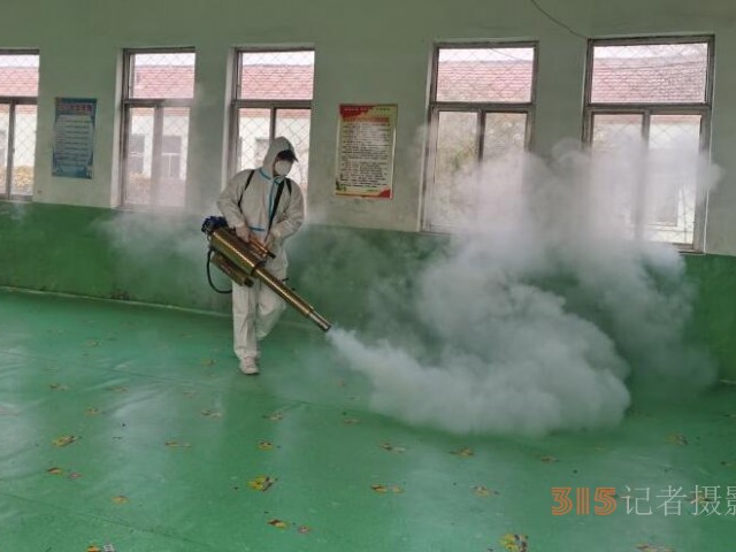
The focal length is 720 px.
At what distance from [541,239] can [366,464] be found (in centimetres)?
313

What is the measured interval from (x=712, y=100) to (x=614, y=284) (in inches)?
62.7

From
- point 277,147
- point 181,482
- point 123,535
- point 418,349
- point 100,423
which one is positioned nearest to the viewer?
point 123,535

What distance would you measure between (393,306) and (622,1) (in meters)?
3.16

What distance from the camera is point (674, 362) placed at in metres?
5.64

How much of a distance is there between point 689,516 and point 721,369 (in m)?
2.94

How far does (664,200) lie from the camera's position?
19.0 ft

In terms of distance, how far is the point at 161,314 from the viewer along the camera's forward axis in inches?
287

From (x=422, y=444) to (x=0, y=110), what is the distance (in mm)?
6986

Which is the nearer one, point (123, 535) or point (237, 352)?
point (123, 535)

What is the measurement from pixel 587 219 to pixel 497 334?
1193 millimetres

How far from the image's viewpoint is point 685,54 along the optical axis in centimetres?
579

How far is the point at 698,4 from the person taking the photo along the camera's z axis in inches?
221

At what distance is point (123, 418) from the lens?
13.1 ft

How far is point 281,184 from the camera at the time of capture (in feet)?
17.3

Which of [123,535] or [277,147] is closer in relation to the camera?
[123,535]

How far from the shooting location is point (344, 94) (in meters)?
6.74

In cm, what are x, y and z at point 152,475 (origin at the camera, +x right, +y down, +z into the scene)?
(-96, 89, 320)

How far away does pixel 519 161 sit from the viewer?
6.19 meters

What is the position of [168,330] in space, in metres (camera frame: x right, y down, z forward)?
(-1.82, 0.50, 6.55)

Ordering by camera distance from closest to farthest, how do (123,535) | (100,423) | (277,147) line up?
1. (123,535)
2. (100,423)
3. (277,147)

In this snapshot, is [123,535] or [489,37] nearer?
[123,535]

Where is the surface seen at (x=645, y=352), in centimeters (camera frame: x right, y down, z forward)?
(217, 60, 569)
